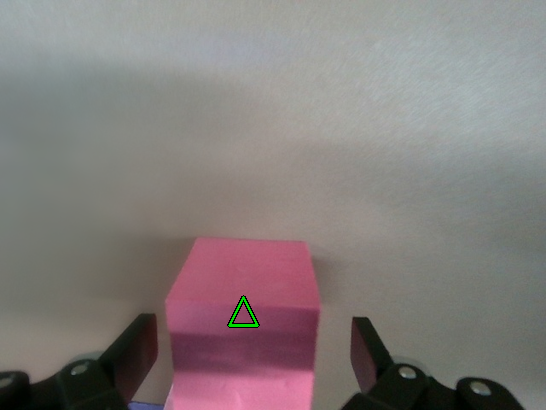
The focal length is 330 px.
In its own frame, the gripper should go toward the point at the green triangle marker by 0 inches left and 1 inch up.
